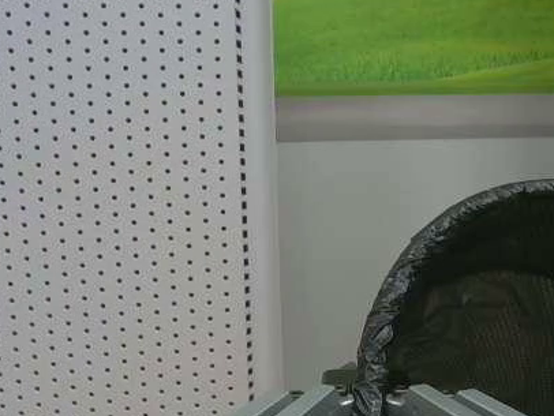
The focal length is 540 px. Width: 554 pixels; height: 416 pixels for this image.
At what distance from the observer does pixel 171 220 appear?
0.53 metres

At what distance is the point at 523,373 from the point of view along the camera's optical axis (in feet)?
0.82

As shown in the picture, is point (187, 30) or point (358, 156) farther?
point (358, 156)

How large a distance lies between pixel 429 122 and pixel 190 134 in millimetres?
642

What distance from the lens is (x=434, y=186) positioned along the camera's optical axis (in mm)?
1040

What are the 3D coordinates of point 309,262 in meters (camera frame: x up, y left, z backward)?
(-0.109, -0.064, -1.054)

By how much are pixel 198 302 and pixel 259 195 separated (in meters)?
0.12

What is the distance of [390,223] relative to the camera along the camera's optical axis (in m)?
1.05

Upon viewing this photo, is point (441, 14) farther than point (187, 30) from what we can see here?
Yes

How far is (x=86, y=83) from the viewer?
20.91 inches

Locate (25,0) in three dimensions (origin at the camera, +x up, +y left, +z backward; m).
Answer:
(0.187, 0.227, -0.532)

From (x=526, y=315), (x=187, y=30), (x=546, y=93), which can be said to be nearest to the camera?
(x=526, y=315)

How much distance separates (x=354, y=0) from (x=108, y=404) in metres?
0.84

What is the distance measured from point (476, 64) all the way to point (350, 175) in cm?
32.7

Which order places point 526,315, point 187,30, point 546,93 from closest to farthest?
point 526,315
point 187,30
point 546,93

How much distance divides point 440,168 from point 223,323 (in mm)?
662

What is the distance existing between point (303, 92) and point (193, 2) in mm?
536

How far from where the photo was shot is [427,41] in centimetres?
103.5

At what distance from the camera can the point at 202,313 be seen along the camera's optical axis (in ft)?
1.73

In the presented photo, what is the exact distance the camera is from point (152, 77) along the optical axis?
1.736 feet

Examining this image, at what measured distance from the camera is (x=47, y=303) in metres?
0.53

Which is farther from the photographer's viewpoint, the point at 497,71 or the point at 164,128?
the point at 497,71

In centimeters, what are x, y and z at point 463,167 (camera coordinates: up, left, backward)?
(8.1, -36.8, -103.6)
